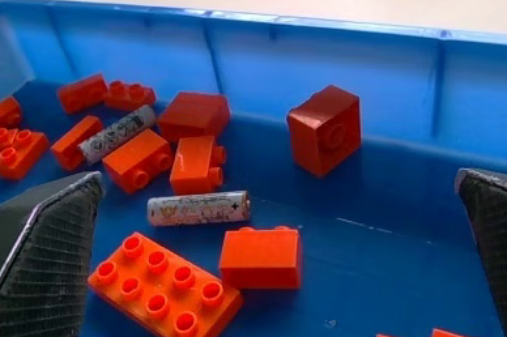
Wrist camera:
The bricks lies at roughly 7.8 inches from the camera.
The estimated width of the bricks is 1.2 inches.
